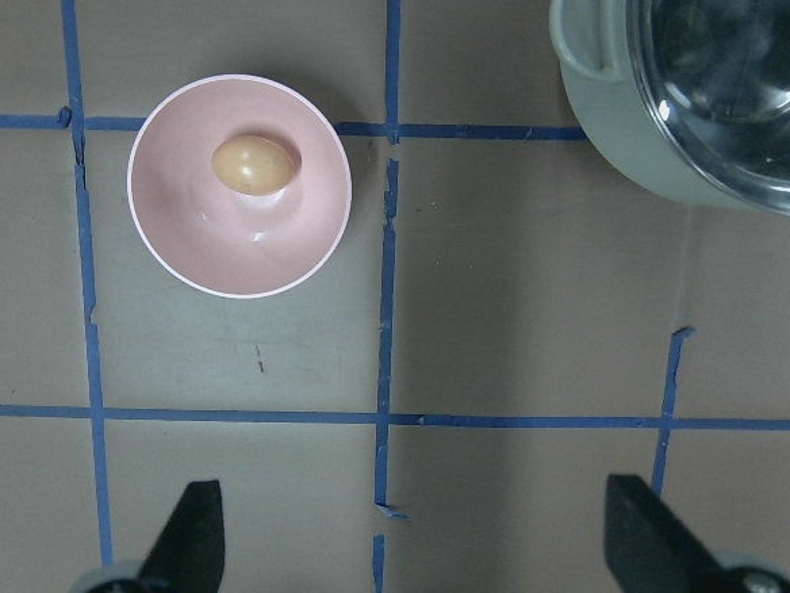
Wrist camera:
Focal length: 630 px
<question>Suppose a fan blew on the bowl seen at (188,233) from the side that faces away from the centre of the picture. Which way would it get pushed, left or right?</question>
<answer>right</answer>
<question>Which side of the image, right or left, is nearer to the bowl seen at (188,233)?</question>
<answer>left</answer>
